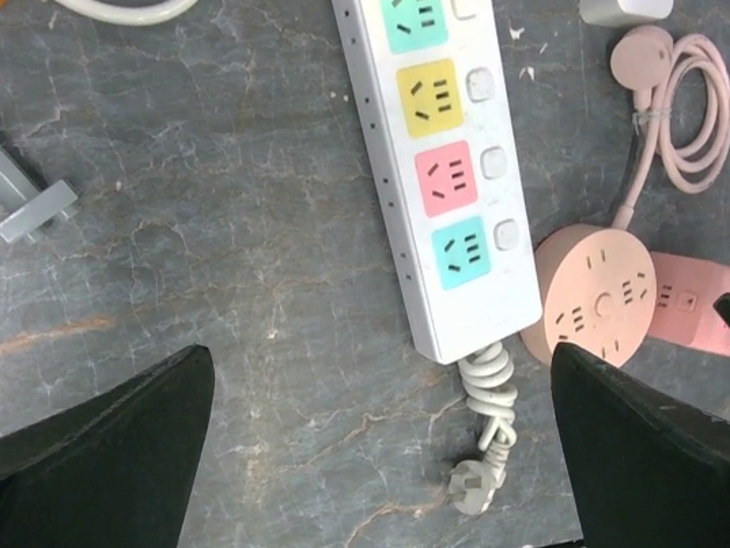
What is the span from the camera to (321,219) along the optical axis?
319 millimetres

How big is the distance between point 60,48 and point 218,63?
67 mm

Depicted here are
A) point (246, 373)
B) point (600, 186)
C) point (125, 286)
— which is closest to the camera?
point (125, 286)

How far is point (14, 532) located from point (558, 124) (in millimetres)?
369

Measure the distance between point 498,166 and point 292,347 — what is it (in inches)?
5.92

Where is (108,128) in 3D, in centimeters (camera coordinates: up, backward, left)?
(6.5, -27.0, 11.5)

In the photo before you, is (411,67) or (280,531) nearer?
(411,67)

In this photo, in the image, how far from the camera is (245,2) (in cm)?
28.5

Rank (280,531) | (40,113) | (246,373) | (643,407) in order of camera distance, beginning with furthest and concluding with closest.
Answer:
(280,531) → (246,373) → (40,113) → (643,407)

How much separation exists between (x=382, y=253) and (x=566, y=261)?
0.116 meters

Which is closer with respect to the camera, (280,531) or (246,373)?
(246,373)

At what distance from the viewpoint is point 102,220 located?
275 mm

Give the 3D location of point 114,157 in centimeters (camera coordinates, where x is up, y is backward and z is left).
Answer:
(5.3, -27.3, 11.4)

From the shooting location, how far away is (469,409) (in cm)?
38.4

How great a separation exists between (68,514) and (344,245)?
252mm

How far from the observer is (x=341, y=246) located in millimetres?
327

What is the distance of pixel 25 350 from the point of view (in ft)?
0.890

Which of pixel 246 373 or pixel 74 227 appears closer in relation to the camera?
pixel 74 227

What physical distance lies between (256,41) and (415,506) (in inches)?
11.52

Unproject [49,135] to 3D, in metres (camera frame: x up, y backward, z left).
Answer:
(0.060, -0.261, 0.137)

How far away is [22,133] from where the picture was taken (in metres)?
0.257

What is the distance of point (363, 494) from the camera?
361 mm

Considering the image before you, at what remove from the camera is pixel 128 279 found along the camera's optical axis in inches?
11.20
